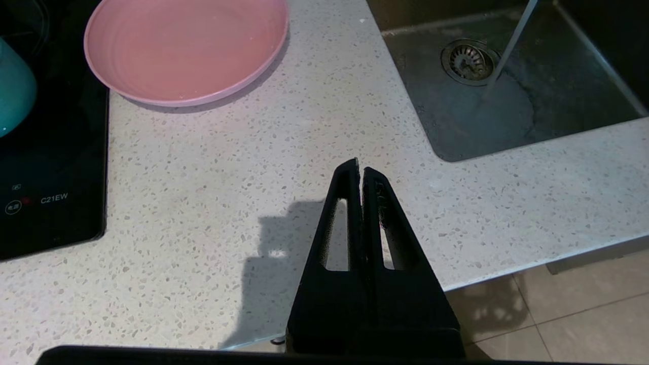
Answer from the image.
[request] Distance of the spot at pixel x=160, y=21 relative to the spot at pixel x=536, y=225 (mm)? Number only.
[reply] 414
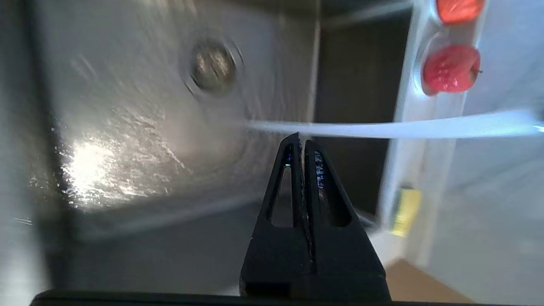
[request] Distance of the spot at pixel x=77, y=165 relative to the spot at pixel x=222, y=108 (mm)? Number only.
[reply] 240
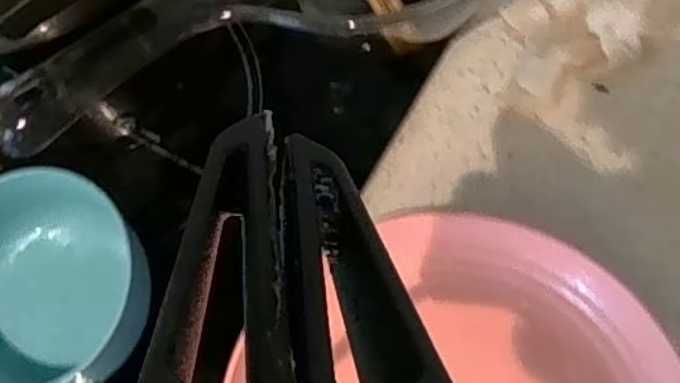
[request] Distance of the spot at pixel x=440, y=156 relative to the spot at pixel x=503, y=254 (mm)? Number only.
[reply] 60
